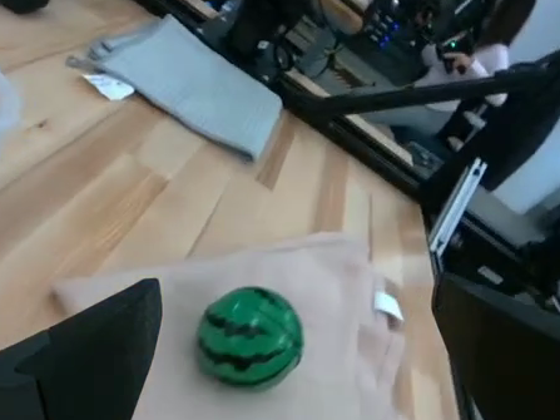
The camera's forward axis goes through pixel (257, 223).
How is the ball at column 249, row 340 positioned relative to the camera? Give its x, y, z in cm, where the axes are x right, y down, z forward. (-0.5, 6.1, 21.3)
